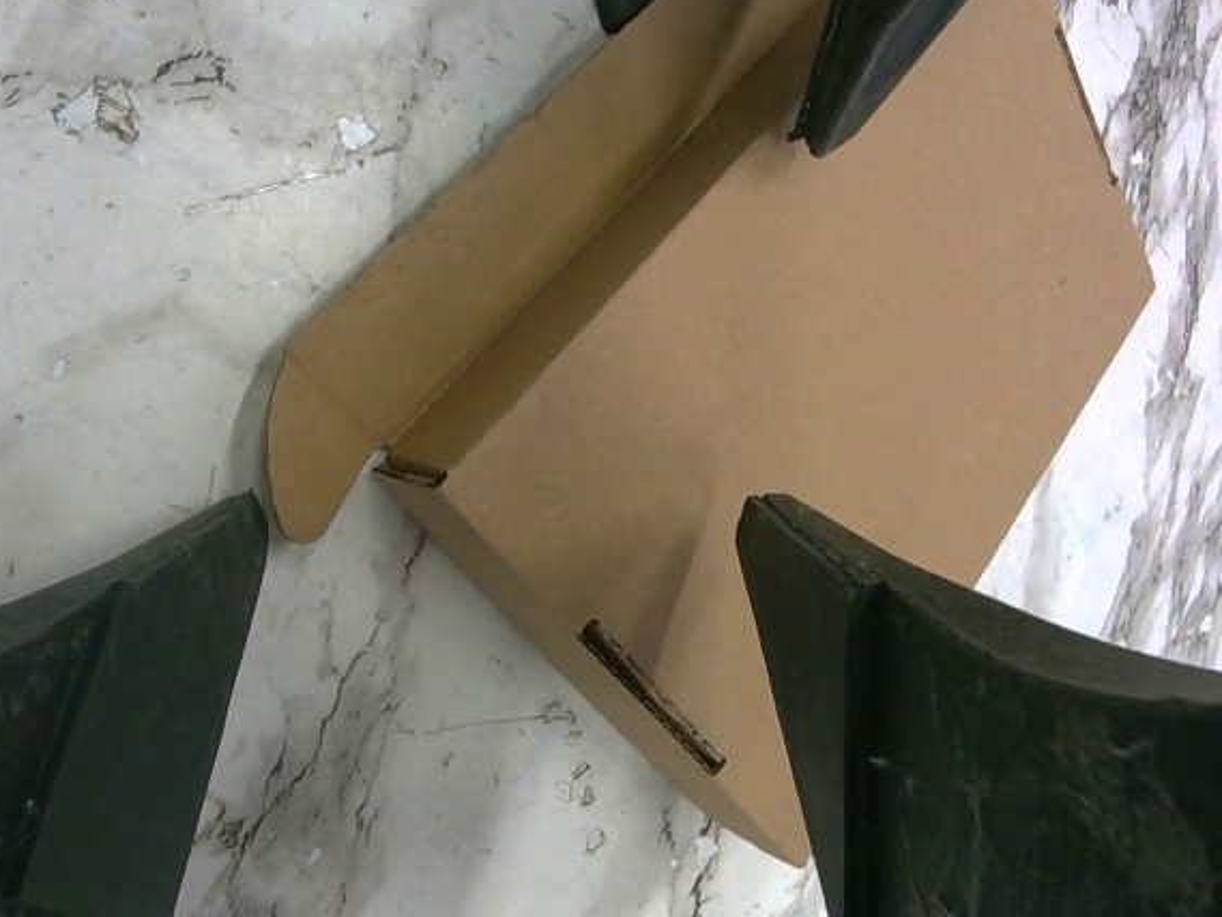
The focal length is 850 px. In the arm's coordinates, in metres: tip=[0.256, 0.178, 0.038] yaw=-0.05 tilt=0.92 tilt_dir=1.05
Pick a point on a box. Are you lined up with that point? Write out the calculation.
Box: at (656, 316)
Where the gripper would land if lowered vertically: (500, 509)
Error right in the image ≈ 0.030 m
Error up in the image ≈ 0.034 m
Image right, in the arm's axes = (cos(yaw), sin(yaw)) = (cos(-0.05), sin(-0.05)) = (0.999, -0.050)
Image up, in the arm's axes = (-sin(yaw), cos(yaw)) = (0.050, 0.999)
Move = error right × image right + error up × image up = 0.030 × (0.999, -0.050) + 0.034 × (0.050, 0.999) = (0.032, 0.032) m
Target = tip + move = (0.256, 0.178) + (0.032, 0.032) = (0.288, 0.210) m
Distance to move = √(0.032² + 0.032²) = 0.045 m
Lined up (within 0.02 m)? 0.045 ≥ 0.02, so no
